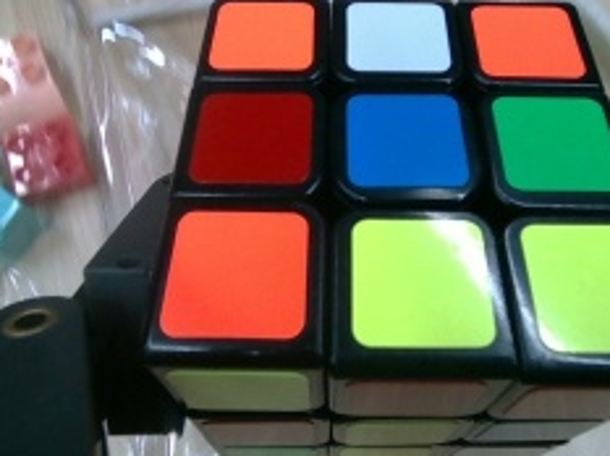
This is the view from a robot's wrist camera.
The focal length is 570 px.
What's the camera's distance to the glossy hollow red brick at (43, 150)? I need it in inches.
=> 10.1
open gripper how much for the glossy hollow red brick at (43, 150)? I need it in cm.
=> 3.2
